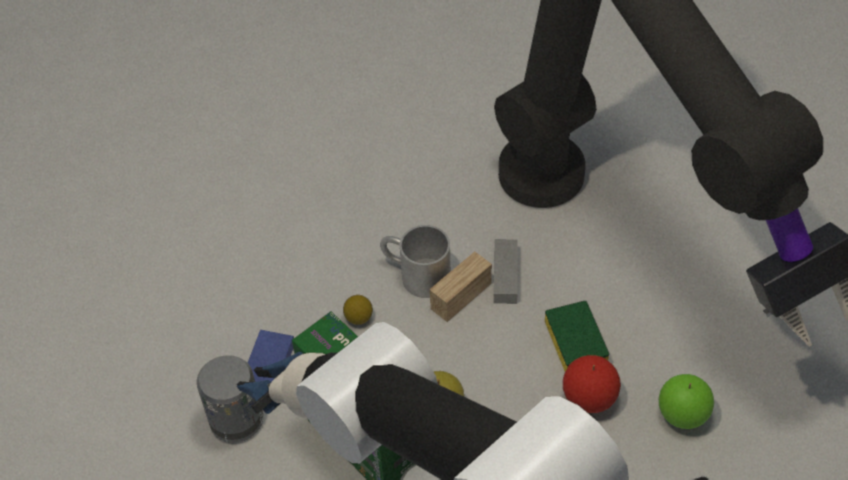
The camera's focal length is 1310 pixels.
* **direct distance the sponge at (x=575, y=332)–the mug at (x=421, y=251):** 0.26 meters
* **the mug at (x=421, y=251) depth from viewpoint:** 1.93 meters
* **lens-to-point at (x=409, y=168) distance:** 2.06 meters
